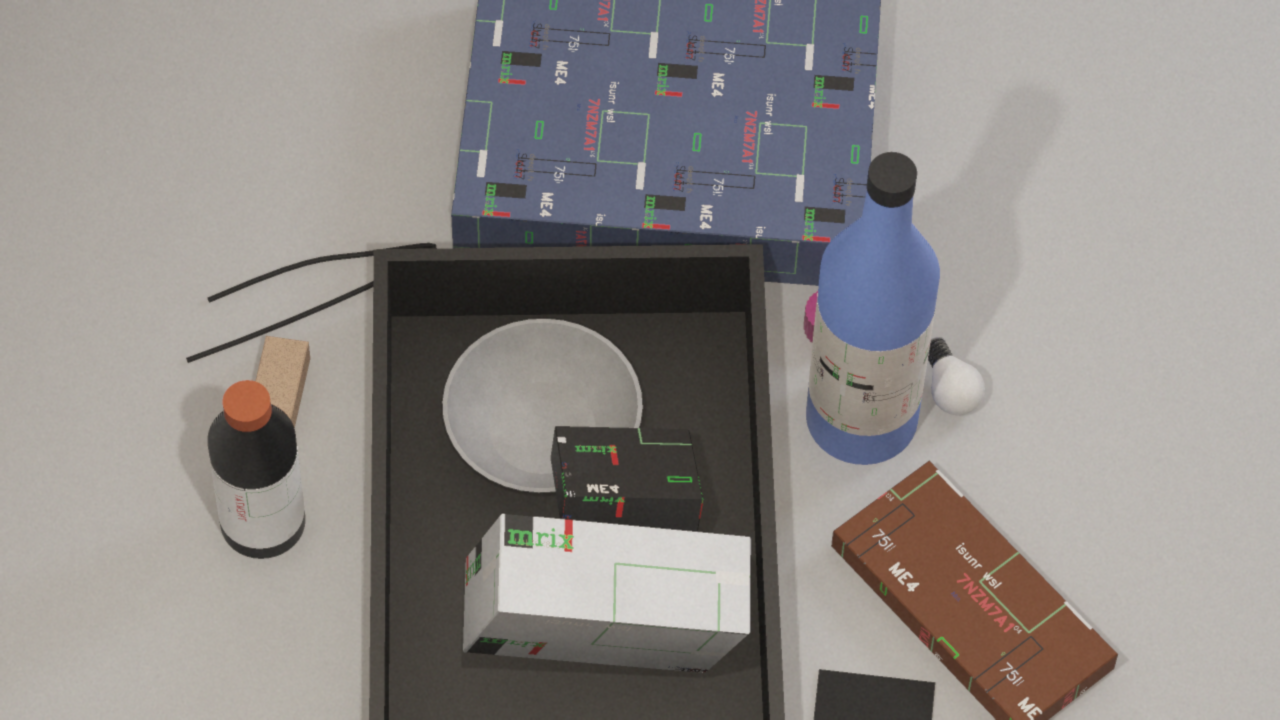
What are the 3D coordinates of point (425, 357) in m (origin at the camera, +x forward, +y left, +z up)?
(2.758, 0.145, 0.002)

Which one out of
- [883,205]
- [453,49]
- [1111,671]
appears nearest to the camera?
[883,205]

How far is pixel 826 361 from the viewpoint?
103.79 inches

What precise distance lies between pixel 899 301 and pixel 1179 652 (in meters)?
0.313

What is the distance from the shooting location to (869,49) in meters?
2.826

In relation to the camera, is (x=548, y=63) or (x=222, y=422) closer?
(x=222, y=422)

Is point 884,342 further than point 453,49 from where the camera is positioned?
No

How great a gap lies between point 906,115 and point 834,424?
0.284 metres

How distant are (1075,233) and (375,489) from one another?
1.769 feet

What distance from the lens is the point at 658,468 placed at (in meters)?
2.619

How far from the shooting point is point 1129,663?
2.652 meters

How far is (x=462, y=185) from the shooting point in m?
2.764

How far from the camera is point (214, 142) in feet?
9.339

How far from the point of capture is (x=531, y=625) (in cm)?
252.0

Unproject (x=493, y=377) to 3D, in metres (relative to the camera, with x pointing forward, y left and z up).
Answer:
(2.736, 0.099, -0.012)

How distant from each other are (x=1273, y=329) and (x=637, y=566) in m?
0.527

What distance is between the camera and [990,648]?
2.631 metres

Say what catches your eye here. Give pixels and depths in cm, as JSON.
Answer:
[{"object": "bulb", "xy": [953, 380], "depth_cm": 271.8}]
